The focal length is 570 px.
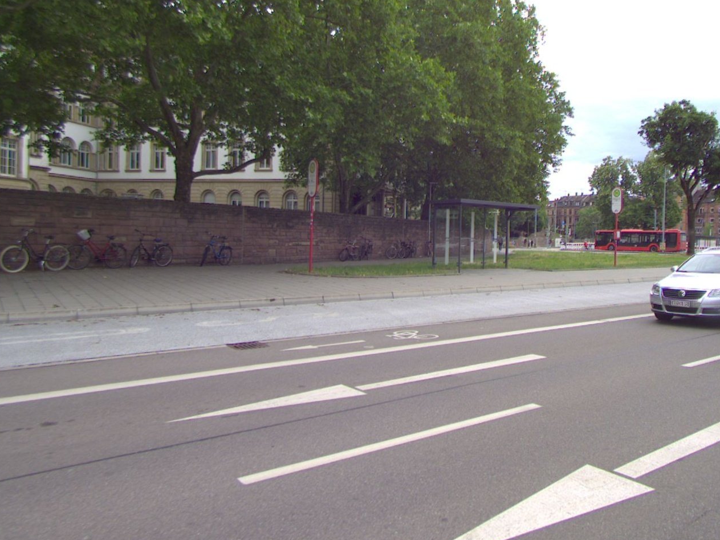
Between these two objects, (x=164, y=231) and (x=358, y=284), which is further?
(x=164, y=231)

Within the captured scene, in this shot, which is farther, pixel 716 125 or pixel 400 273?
pixel 716 125

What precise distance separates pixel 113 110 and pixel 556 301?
22752 millimetres

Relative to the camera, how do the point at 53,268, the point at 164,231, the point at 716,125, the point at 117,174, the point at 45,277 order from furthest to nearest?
the point at 117,174
the point at 716,125
the point at 164,231
the point at 53,268
the point at 45,277

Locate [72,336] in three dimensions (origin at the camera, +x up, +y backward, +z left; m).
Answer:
(-0.96, -8.96, 4.35)

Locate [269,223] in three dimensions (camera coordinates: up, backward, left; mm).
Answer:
(1861, -23565, 3679)

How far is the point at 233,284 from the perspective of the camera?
48.0 ft

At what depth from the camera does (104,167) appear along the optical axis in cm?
5900

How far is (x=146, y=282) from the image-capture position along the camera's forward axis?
14.5 m

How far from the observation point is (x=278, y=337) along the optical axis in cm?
926

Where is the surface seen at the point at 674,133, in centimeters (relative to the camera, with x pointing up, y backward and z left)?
(927, -3833, -2226)

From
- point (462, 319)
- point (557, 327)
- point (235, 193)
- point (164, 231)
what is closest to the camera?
point (557, 327)

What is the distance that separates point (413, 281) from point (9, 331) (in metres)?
10.1

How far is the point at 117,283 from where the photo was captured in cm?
1417

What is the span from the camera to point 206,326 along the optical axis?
9975mm

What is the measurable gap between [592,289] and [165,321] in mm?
12910

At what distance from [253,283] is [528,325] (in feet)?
24.9

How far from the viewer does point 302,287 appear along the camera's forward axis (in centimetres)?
1445

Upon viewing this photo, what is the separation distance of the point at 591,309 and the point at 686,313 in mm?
2769

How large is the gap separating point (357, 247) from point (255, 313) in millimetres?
17571

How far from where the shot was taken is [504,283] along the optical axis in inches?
653

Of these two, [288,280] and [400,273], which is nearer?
[288,280]

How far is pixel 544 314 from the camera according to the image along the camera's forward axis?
12.2m
